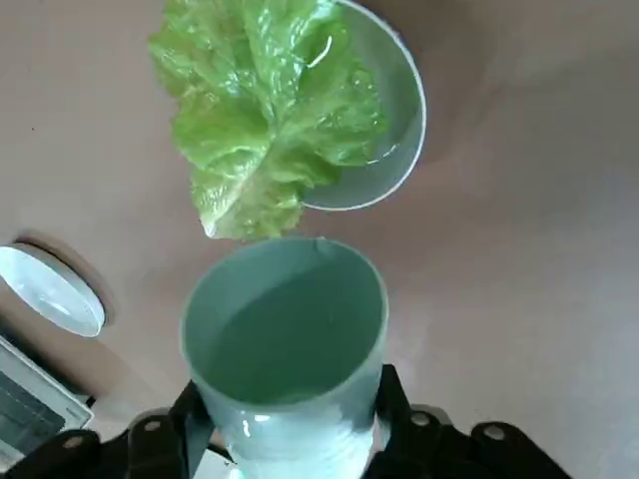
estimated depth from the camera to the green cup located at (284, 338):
171 millimeters
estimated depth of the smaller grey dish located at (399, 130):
206 millimeters
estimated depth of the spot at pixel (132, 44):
275 millimeters
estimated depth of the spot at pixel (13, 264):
539 millimeters
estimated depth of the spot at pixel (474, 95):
217 millimeters
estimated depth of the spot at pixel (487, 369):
353 millimeters
